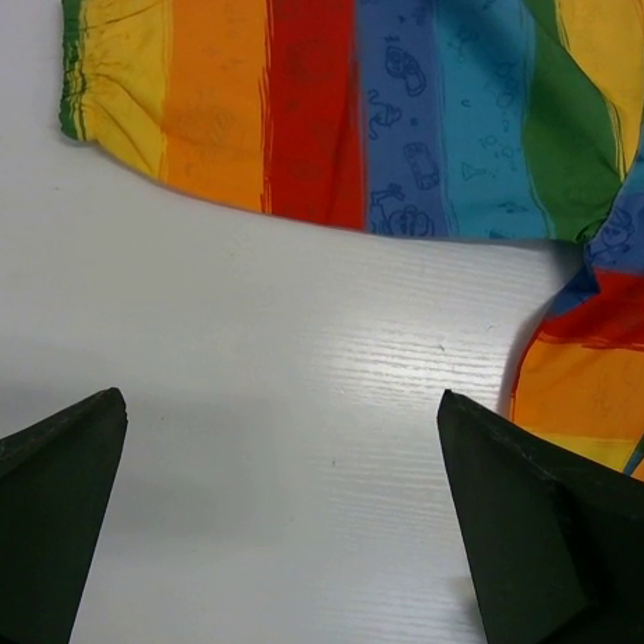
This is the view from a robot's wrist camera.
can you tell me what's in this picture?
a rainbow-striped piece of clothing with a gathered cuff lies on a white tabletop, with two dark gripper fingers in front.
The cuff at (77, 70): left or right of the hand? Answer in a sentence.
In the photo, the cuff at (77, 70) is found to the left of the gripper.
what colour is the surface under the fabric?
it's white, with a slightly greyish look.
Forward gap along the approach axis between gripper tips and the spot at (342, 112)? Round it. Answer in a sentence.
Ignoring sideways offset, the spot at (342, 112) is ahead of the fingertips along the approach axis by 23 cm.
Which way is the spot at (342, 112) from the gripper, left or right? Answer in a sentence.
For alignment with the spot at (342, 112), the direction of travel is right.
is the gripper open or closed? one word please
open
